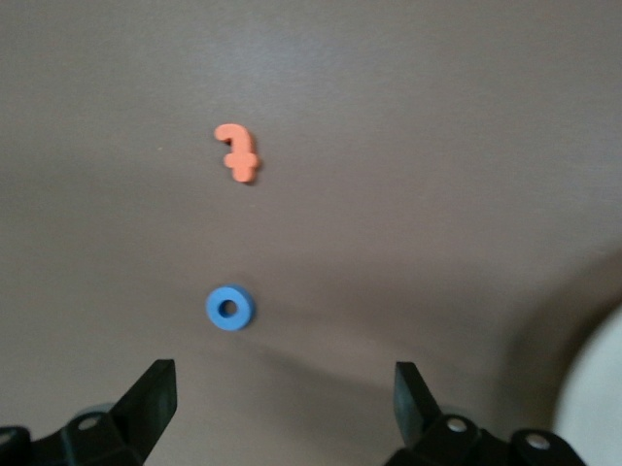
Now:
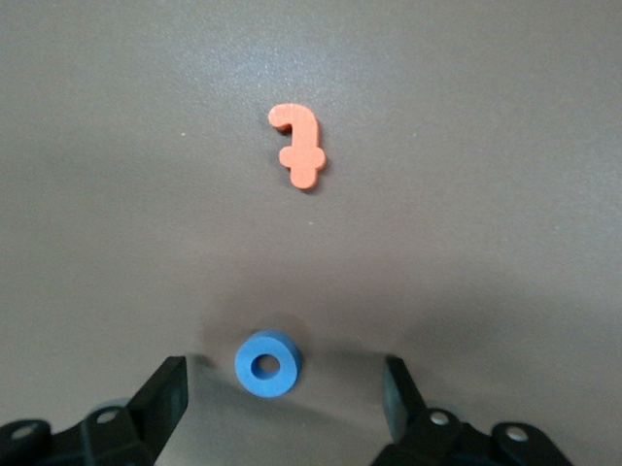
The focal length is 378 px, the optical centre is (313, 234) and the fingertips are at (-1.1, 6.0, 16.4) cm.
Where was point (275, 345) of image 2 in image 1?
[234, 294]
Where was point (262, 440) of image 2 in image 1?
[231, 362]
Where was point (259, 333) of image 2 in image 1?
[223, 286]
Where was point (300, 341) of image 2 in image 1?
[253, 290]
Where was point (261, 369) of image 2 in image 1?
[225, 310]
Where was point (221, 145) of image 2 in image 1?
[185, 154]
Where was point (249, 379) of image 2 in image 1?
[216, 317]
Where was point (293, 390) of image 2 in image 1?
[250, 325]
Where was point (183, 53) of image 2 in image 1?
[154, 87]
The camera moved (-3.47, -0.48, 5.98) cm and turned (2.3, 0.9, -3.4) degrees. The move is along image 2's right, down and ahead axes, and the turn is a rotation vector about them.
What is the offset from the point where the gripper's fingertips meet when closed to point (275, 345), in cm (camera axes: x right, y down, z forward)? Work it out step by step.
Same point in image 1: (234, 294)
Lens distortion: small
Without the rotation = (234, 294) rotated by (-2.3, -0.9, 3.4) degrees = (223, 305)
Parallax in x = 223 - 275 = -52 px
Pixels from centre = 223 - 313 = -90 px
Depth = (focal length * move right - pixels from centre * move ahead) / parallax = (378 * (-3.47) - (-90) * 5.98) / (-52) = (-1311.66 - (-538.2)) / (-52) = -773.46 / (-52) = 14.9 cm
Right of the camera = (x - centre x) * depth / focal length = (275 - 313) * 14.9 / 378 = -1.5 cm
Down from the camera = (y - centre y) * depth / focal length = (345 - 234) * 14.9 / 378 = 4.4 cm
Offset = (right, down, depth) - fingertips = (-1.5, 4.4, 14.9) - (-1.1, 6.0, 16.4) = (-0.4, -1.6, -1.5) cm
If I closed now, would that point be between the fingertips? maybe
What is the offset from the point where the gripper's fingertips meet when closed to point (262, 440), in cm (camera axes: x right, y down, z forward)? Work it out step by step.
Same point in image 1: (231, 362)
Lens distortion: small
Without the rotation = (231, 362) rotated by (-2.3, -0.9, 3.4) degrees = (215, 374)
Parallax in y = 374 - 440 = -66 px
Pixels from centre = 374 - 234 = 140 px
Depth = (focal length * move down - pixels from centre * move ahead) / parallax = (378 * (-0.48) - 140 * 5.98) / (-66) = (-181.44 - 837.2) / (-66) = -1018.64 / (-66) = 15.4 cm
Right of the camera = (x - centre x) * depth / focal length = (262 - 313) * 15.4 / 378 = -2.1 cm
Down from the camera = (y - centre y) * depth / focal length = (440 - 234) * 15.4 / 378 = 8.4 cm
Offset = (right, down, depth) - fingertips = (-2.1, 8.4, 15.4) - (-1.1, 6.0, 16.4) = (-1.0, 2.4, -1.0) cm
If I closed now, would that point be between the fingertips? no
